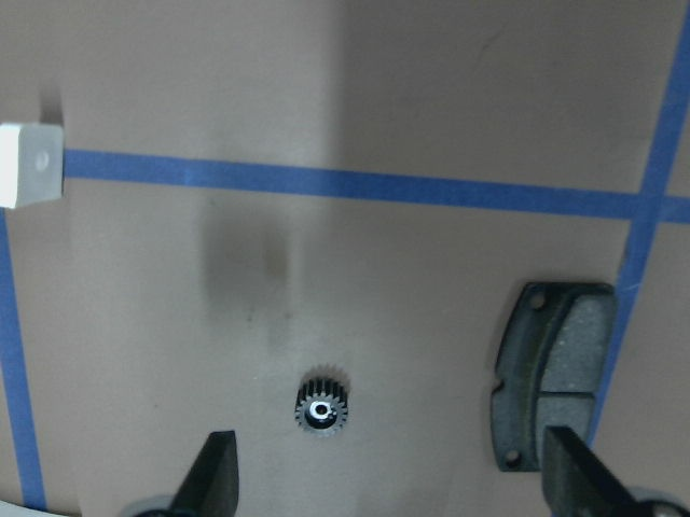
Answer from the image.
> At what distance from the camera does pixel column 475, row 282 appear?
approximately 197 mm
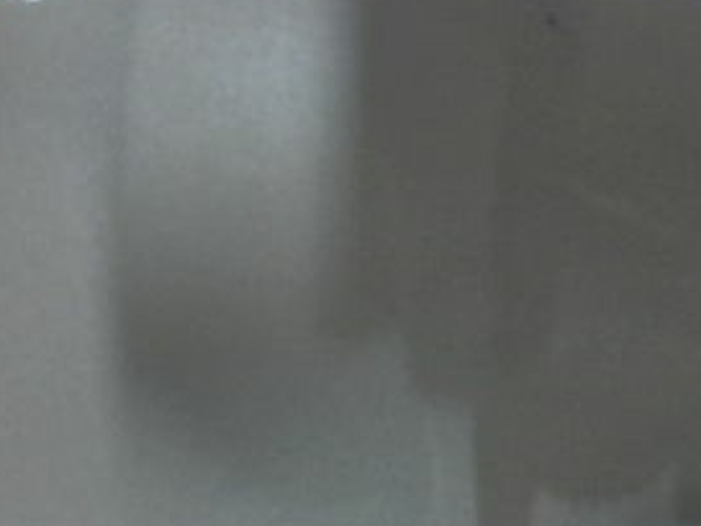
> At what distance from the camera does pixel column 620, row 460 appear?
approximately 171 mm
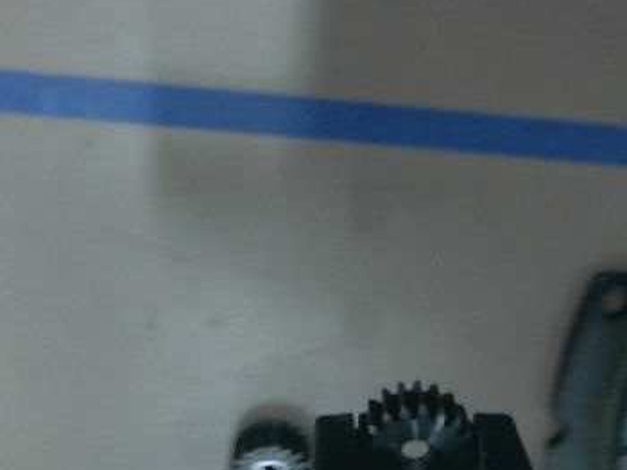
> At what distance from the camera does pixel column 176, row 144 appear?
approximately 193 mm
